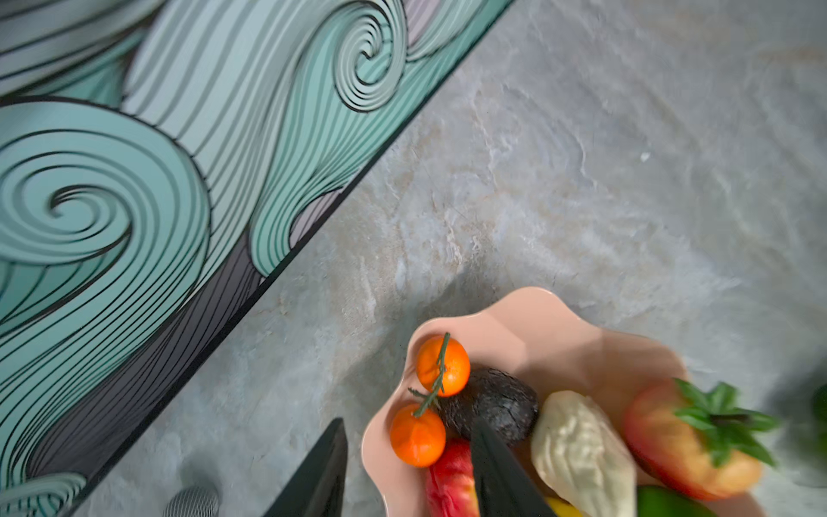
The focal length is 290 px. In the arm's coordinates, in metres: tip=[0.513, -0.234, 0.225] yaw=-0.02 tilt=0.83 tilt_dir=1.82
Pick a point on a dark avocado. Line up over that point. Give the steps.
Dark avocado: at (492, 403)
Going straight down, the gripper lands at: (456, 397)
Error right in the picture ≈ 0.027 m
Error up in the picture ≈ -0.004 m
Picture right, in the arm's axes = (cos(yaw), sin(yaw)) = (cos(-0.02), sin(-0.02)) = (1.000, -0.020)
Picture up, in the arm's axes = (-sin(yaw), cos(yaw)) = (0.020, 1.000)
Move = error right × picture right + error up × picture up = 0.027 × (1.000, -0.020) + (-0.004) × (0.020, 1.000) = (0.027, -0.005) m
Goal = tip + move = (0.513, -0.234) + (0.027, -0.005) = (0.540, -0.239) m
Distance to move = √(0.027² + (-0.005)²) = 0.027 m
Lined up to begin with (within 0.02 m)? 0.027 ≥ 0.02, so no
